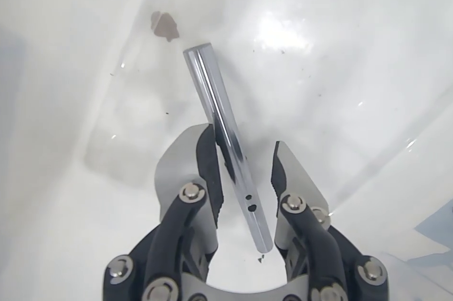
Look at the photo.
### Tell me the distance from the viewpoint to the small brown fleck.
Depth: 4.1in.

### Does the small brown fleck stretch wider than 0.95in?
No

